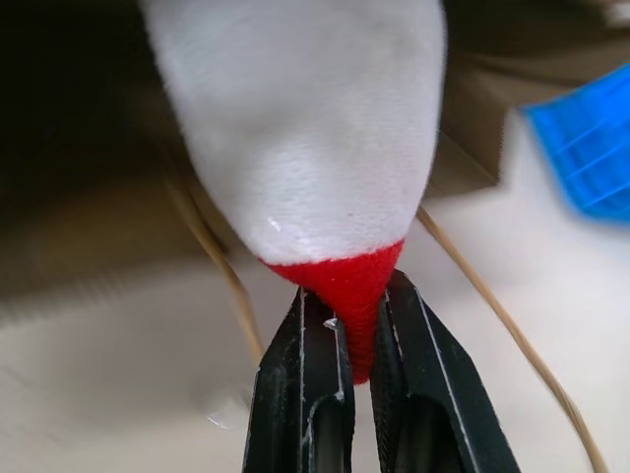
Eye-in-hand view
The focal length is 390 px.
Between the rocket toy at <296, 129> and the surface at <234, 160>, the distance is 1.2 cm.
Taking depth into account, the surface at <295, 203> and the surface at <177, 56> are 3.0 cm apart.
The photo places the rocket toy at <296, 129> at a depth of 6.2 cm.
The estimated depth of the surface at <329, 199> from the camera is 6.4 cm.
From the viewpoint of this photo, the surface at <177, 56> is 6.1 cm away.
